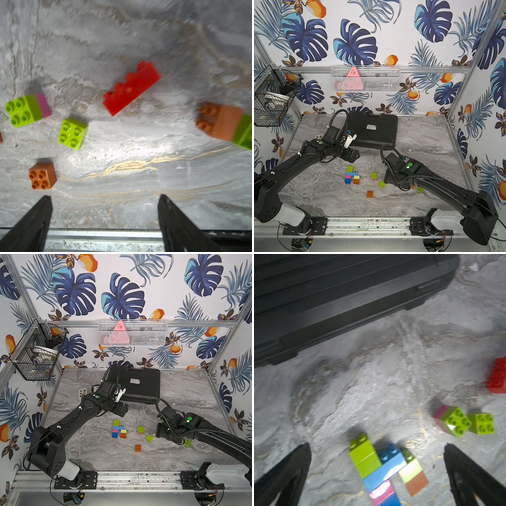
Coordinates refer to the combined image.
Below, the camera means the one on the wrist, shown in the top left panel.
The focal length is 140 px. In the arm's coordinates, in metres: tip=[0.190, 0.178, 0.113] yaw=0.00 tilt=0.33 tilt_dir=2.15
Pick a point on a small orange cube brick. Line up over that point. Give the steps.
Small orange cube brick: pixel (42, 175)
Where the gripper would land: (120, 146)
Gap right in the image ~ -0.115 m
Gap up in the image ~ -0.045 m
Image right, in the arm's axes = (cos(yaw), sin(yaw)) = (cos(0.00), sin(0.00)) = (1.000, 0.000)
Image up, in the arm's axes = (-sin(yaw), cos(yaw)) = (0.000, 1.000)
Move = gap right * image right + gap up * image up = -0.115 * (1.000, 0.000) + (-0.045) * (0.000, 1.000) = (-0.115, -0.045) m
Goal = tip + move = (0.190, 0.178) + (-0.115, -0.045) = (0.075, 0.133) m
Length of the move = sqrt((-0.115)**2 + (-0.045)**2) = 0.123 m
Already lined up (within 0.02 m)? 0.123 >= 0.02, so no
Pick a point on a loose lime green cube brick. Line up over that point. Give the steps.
Loose lime green cube brick: pixel (72, 133)
Where the gripper would land: (120, 146)
Gap right in the image ~ -0.063 m
Gap up in the image ~ 0.019 m
Image right, in the arm's axes = (cos(yaw), sin(yaw)) = (cos(0.00), sin(0.00)) = (1.000, 0.000)
Image up, in the arm's axes = (-sin(yaw), cos(yaw)) = (0.000, 1.000)
Move = gap right * image right + gap up * image up = -0.063 * (1.000, 0.000) + 0.019 * (0.000, 1.000) = (-0.063, 0.019) m
Goal = tip + move = (0.190, 0.178) + (-0.063, 0.019) = (0.127, 0.197) m
Length of the move = sqrt((-0.063)**2 + 0.019**2) = 0.066 m
Already lined up (within 0.02 m)? 0.066 >= 0.02, so no
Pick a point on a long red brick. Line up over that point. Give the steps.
Long red brick: pixel (132, 88)
Where the gripper would land: (120, 146)
Gap right in the image ~ 0.013 m
Gap up in the image ~ 0.073 m
Image right, in the arm's axes = (cos(yaw), sin(yaw)) = (cos(0.00), sin(0.00)) = (1.000, 0.000)
Image up, in the arm's axes = (-sin(yaw), cos(yaw)) = (0.000, 1.000)
Move = gap right * image right + gap up * image up = 0.013 * (1.000, 0.000) + 0.073 * (0.000, 1.000) = (0.013, 0.073) m
Goal = tip + move = (0.190, 0.178) + (0.013, 0.073) = (0.203, 0.251) m
Length of the move = sqrt(0.013**2 + 0.073**2) = 0.074 m
Already lined up (within 0.02 m)? 0.074 >= 0.02, so no
